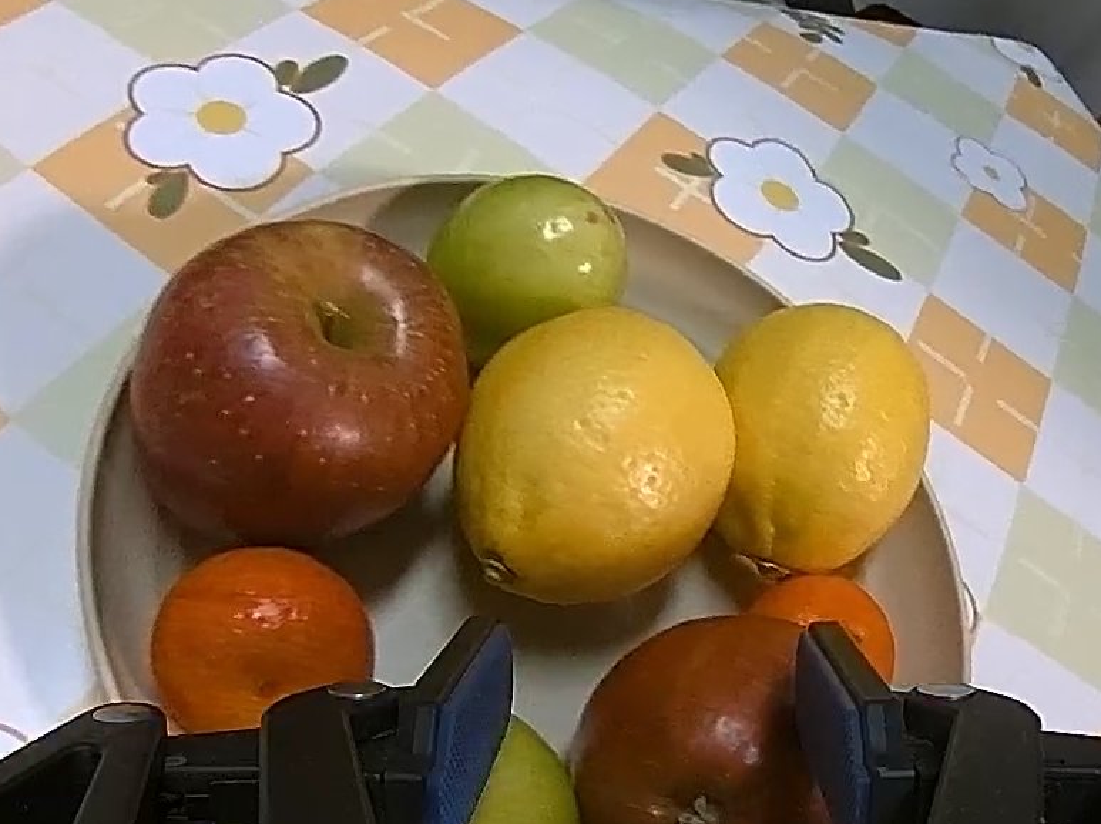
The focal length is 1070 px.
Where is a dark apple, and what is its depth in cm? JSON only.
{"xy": [296, 390], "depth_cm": 17.3}
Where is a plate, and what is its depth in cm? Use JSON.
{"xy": [406, 564], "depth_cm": 22.0}
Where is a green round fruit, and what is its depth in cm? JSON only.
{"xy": [533, 249], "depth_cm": 22.9}
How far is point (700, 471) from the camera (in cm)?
20.7
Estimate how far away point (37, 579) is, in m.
0.187
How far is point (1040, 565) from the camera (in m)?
0.304
